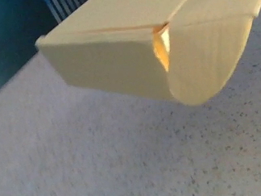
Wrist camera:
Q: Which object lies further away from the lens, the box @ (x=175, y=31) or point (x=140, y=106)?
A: point (x=140, y=106)
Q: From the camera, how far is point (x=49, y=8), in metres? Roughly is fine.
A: 0.63
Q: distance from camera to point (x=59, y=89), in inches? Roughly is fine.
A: 18
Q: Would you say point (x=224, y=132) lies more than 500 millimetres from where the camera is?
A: no
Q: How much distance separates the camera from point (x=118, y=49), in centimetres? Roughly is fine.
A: 15
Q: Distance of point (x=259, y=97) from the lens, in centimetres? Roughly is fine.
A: 30
